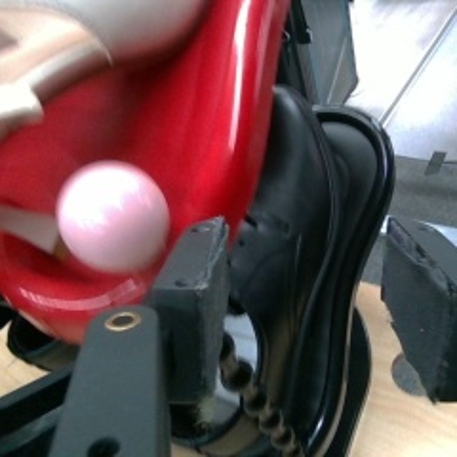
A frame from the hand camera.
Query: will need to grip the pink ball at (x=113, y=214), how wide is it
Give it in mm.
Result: 30 mm
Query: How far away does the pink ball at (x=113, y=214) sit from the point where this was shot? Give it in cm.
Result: 11.3 cm
